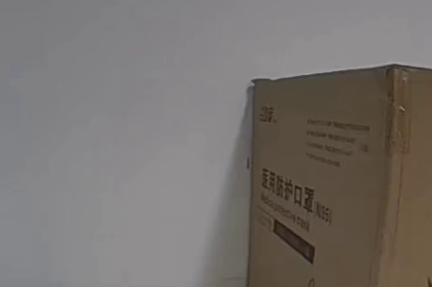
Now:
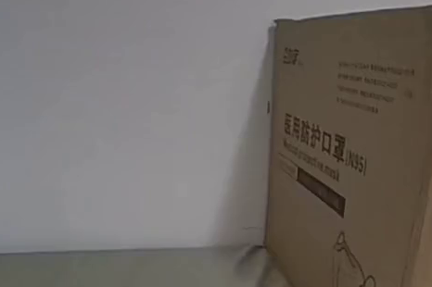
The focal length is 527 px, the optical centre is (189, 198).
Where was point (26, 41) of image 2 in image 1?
[20, 100]
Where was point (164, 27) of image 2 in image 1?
[149, 88]
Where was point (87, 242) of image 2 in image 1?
out of view
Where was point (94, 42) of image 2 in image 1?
[83, 102]
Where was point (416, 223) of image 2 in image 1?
[374, 267]
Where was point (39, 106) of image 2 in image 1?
[31, 162]
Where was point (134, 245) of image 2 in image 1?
out of view
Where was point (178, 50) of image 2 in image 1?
[162, 110]
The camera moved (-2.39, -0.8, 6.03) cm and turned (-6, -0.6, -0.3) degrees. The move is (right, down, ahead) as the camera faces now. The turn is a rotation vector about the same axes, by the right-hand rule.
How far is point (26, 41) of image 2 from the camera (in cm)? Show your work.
In image 1: (20, 100)
Lens distortion: too large to triangulate
Depth by eye: about 99.9 cm
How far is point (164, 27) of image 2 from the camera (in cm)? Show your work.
In image 1: (149, 88)
Lens distortion: too large to triangulate
Depth by eye: about 103.1 cm
